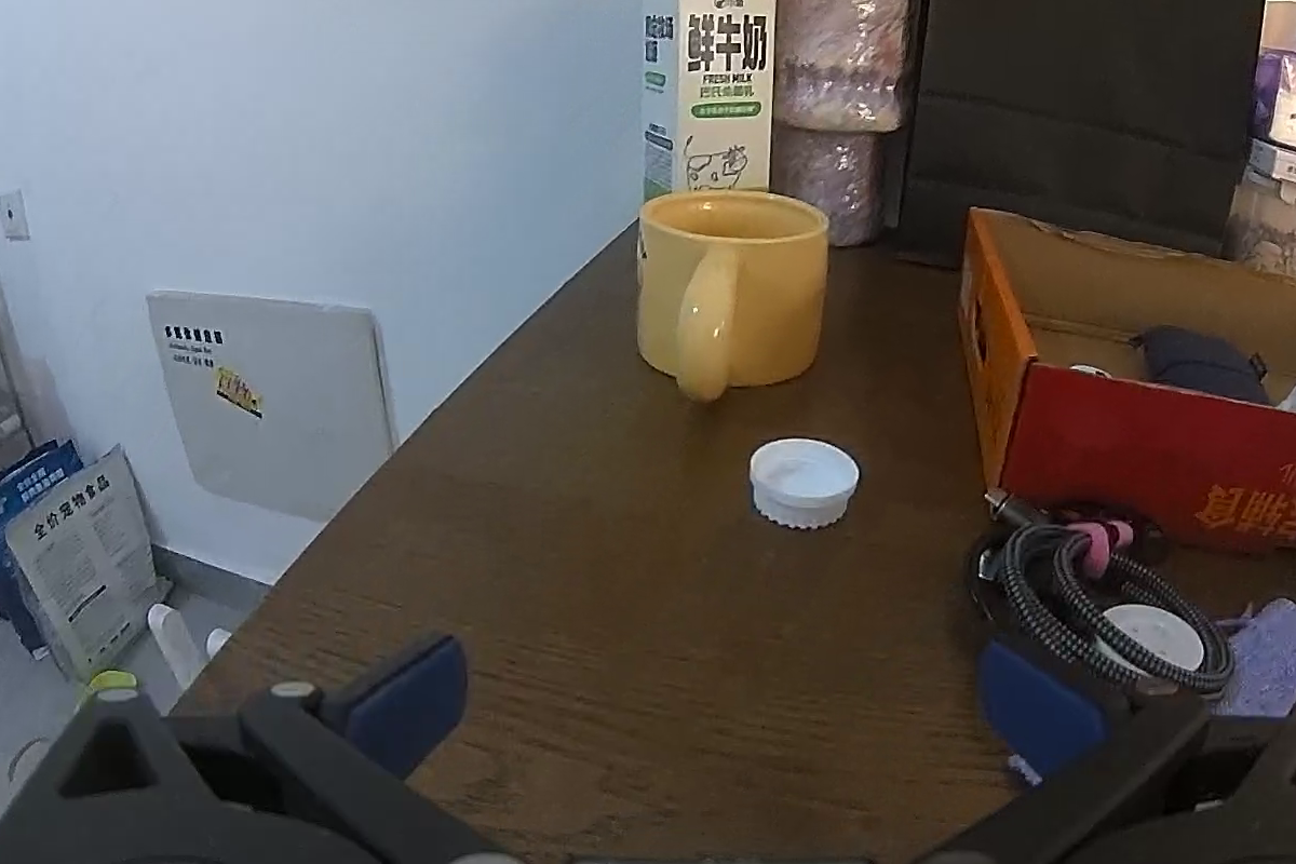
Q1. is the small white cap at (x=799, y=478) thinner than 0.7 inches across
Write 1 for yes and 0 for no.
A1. 0

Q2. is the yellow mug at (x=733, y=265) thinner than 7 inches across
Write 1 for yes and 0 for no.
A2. 1

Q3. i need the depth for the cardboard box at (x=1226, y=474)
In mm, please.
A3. 276 millimetres

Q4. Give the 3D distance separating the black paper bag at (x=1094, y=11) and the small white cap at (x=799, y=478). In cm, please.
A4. 43.8 centimetres

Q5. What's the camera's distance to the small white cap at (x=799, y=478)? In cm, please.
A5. 30.6 centimetres

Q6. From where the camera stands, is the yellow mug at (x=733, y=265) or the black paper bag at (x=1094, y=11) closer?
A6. The yellow mug

